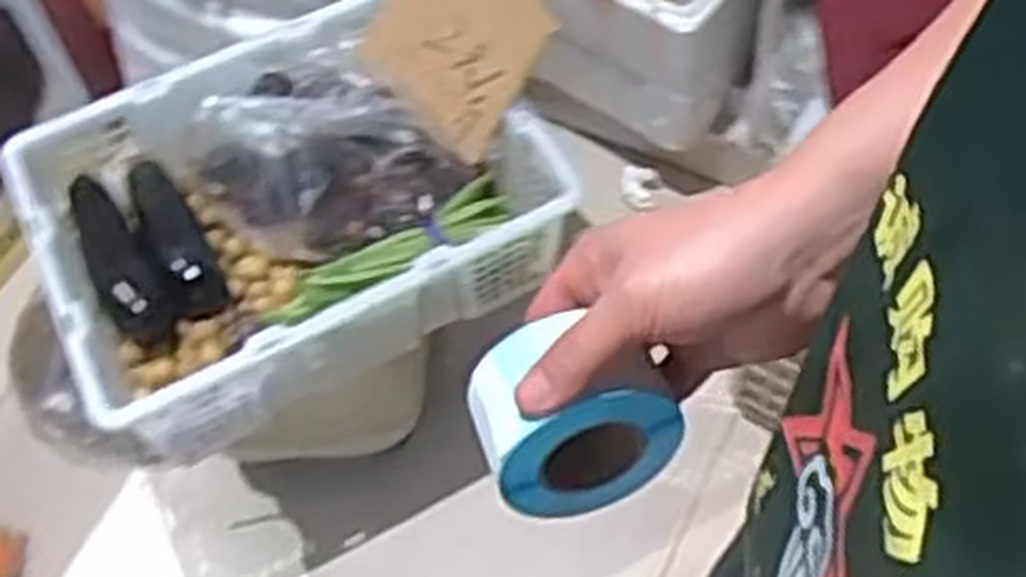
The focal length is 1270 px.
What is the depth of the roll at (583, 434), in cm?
47.8
